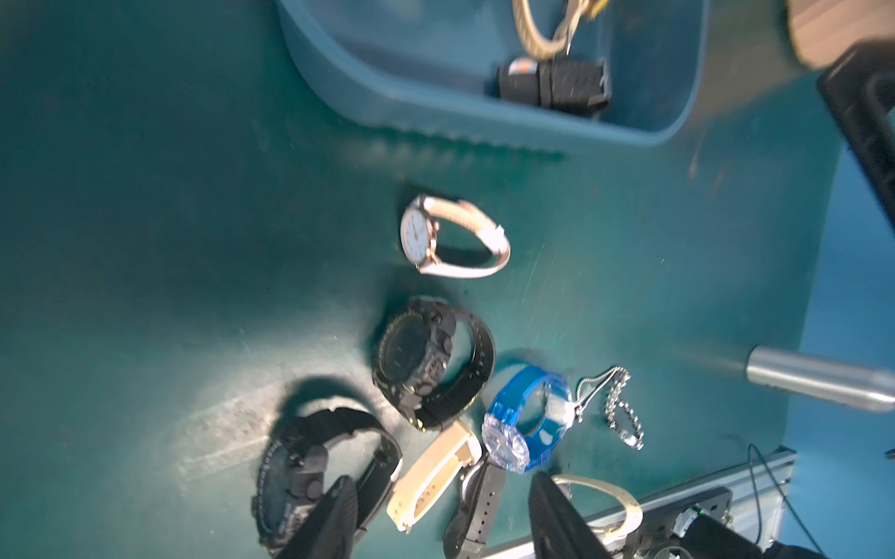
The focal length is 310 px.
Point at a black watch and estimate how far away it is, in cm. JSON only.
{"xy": [415, 346], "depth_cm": 16.6}
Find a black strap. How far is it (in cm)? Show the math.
Pixel: (467, 532)
Edge pixels: (460, 506), (494, 519)
Span in the image = √((494 − 460)² + (519 − 506)²) = 36 px
Real span ≈ 2.6 cm
Depth = focal length × real span / span in the image = 310 × 2.6 / 36 = 22.4 cm
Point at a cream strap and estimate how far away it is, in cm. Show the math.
Pixel: (452, 453)
Edge pixels: (391, 517), (473, 432)
Span in the image = √((473 − 391)² + (517 − 432)²) = 118 px
Real span ≈ 6.9 cm
Depth = focal length × real span / span in the image = 310 × 6.9 / 118 = 18.1 cm
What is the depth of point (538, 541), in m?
0.08
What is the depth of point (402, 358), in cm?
17.0
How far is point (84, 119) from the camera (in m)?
0.13
